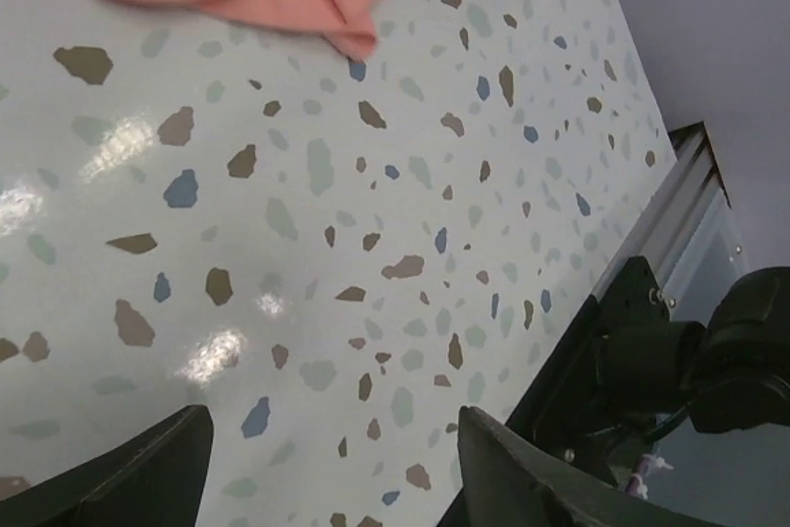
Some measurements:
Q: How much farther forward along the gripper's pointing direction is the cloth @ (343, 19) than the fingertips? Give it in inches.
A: 8.7 inches.
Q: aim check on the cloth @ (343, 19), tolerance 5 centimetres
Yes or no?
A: Yes
